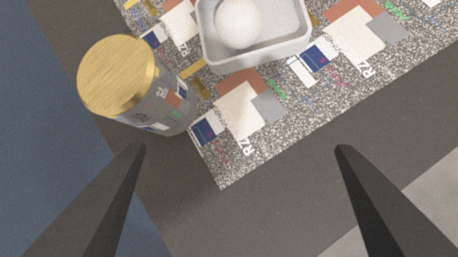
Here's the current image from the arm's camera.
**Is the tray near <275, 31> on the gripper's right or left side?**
right

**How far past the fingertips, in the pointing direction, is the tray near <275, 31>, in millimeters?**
roughly 216 millimeters

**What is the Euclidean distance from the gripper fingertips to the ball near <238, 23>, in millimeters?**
roughly 174 millimeters

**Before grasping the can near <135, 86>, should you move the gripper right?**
no

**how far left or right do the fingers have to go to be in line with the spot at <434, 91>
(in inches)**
right: 8.1 inches

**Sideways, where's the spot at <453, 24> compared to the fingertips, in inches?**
right: 9.2 inches

